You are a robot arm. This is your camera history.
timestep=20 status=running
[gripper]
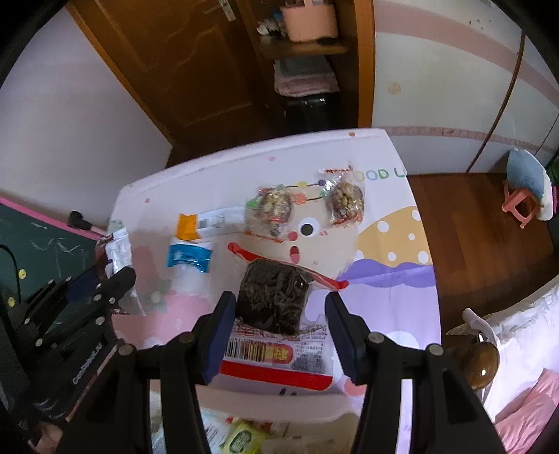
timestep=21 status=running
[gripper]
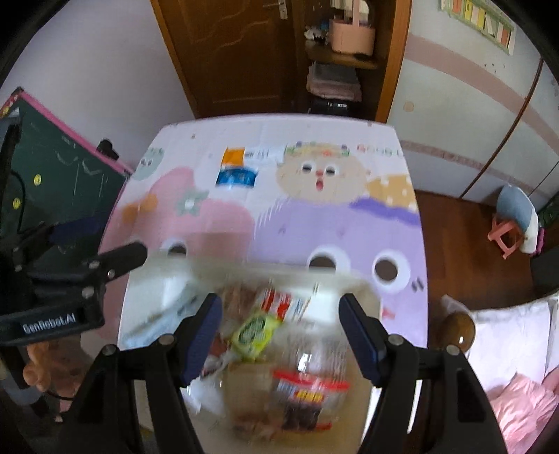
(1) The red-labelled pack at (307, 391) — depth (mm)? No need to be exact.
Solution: ~179 millimeters.
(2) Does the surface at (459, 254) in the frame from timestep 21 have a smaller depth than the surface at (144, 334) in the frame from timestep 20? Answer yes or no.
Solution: No.
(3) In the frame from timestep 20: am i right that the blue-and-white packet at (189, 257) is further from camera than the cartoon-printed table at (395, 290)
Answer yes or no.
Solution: Yes.
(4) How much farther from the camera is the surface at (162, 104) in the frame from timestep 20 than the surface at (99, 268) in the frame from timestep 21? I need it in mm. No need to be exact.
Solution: 989 millimeters.
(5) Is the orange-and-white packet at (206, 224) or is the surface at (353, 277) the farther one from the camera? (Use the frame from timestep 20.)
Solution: The orange-and-white packet at (206, 224).
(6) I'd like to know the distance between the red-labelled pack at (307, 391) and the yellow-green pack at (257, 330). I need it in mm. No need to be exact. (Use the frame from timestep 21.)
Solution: ~98 millimeters.
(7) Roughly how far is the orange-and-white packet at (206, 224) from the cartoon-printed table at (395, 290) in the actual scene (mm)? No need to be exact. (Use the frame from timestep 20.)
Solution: ~285 millimeters.
